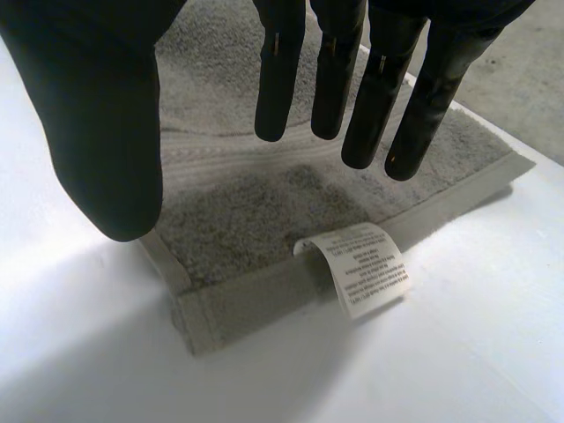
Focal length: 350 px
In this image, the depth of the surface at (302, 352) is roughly 12.1 cm.
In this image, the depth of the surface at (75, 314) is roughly 10.6 cm.
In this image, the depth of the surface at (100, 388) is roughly 9.5 cm.
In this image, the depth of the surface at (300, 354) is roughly 12.0 cm.
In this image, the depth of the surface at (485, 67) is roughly 56.5 cm.
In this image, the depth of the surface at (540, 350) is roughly 16.5 cm.
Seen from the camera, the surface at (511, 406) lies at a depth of 13.6 cm.
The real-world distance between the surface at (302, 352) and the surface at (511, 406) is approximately 9.0 cm.
